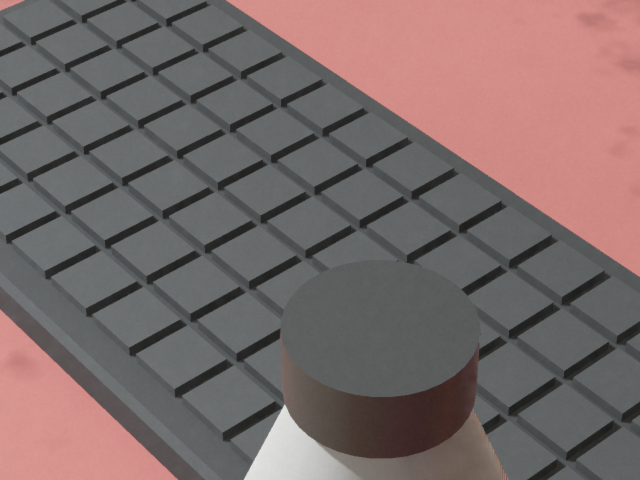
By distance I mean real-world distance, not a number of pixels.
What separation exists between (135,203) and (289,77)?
72mm

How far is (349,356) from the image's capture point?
256 mm

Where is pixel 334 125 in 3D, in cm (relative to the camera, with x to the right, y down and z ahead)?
(0.4, -3.3, 50.3)

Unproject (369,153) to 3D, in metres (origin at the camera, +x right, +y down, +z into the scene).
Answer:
(0.014, -0.024, 0.491)

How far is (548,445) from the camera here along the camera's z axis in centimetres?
40.8

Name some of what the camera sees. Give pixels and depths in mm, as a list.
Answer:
- keyboard [252, 197]: 476 mm

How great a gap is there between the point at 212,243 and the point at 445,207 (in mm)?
64

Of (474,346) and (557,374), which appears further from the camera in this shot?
(557,374)

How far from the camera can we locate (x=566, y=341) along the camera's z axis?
1.416 feet

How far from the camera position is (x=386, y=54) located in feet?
1.832

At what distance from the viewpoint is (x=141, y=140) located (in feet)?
1.629

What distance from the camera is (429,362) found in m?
0.254

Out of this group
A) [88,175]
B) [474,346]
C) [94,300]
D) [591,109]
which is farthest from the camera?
[591,109]

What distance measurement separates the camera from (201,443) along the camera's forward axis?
41.1 cm

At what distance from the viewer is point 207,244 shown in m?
0.462

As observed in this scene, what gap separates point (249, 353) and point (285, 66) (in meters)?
0.122

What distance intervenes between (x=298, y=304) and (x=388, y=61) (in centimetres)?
30.0

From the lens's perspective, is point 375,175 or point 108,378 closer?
point 108,378
